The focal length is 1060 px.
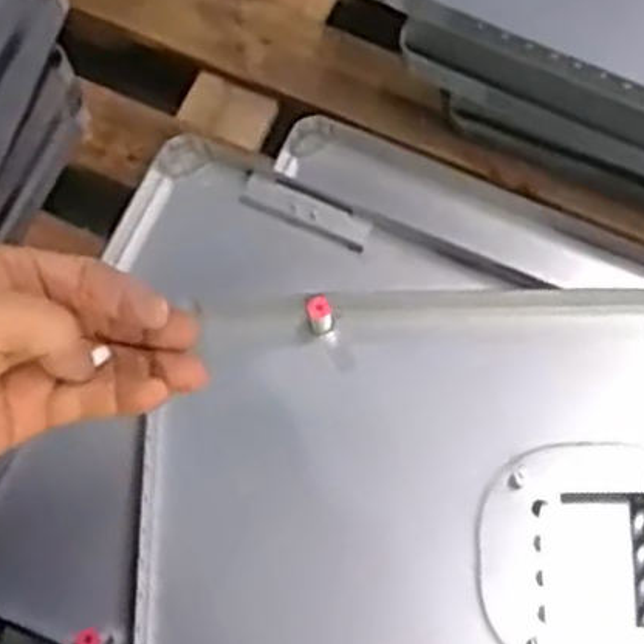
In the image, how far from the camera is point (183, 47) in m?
0.983

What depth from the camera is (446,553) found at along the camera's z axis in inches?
26.30

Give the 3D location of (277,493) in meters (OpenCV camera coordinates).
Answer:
(-0.028, 0.112, 0.689)

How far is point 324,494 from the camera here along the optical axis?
2.260ft

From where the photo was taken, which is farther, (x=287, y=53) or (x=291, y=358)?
(x=287, y=53)

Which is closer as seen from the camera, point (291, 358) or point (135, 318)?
point (135, 318)

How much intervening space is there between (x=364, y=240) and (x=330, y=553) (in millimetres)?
220

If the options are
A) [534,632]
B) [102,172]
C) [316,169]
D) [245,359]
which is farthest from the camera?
[102,172]

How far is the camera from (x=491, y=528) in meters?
0.666

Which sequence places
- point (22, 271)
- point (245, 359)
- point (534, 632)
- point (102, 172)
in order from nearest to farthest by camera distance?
point (22, 271) → point (534, 632) → point (245, 359) → point (102, 172)

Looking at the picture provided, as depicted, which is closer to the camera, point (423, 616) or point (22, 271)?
point (22, 271)

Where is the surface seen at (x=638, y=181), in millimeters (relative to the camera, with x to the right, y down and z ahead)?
(264, -116, 880)

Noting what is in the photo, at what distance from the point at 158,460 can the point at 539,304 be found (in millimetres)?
272

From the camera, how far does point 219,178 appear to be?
0.781 meters

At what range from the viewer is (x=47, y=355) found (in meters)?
0.393

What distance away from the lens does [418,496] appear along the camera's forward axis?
681mm

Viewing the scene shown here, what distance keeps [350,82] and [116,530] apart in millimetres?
468

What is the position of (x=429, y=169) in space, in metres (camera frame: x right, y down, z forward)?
(0.083, -0.116, 0.821)

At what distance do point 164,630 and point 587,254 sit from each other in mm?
408

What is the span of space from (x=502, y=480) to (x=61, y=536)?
29.6 cm

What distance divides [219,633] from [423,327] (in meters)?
0.242

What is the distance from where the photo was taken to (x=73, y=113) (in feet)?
3.080

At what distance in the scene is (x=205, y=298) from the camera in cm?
74.5
